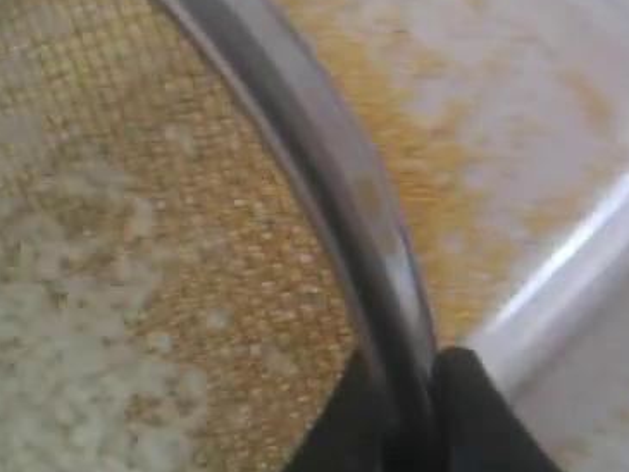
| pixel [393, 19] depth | 21.7 centimeters |
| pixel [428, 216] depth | 22.3 centimeters |
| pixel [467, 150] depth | 21.8 centimeters |
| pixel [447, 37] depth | 21.5 centimeters |
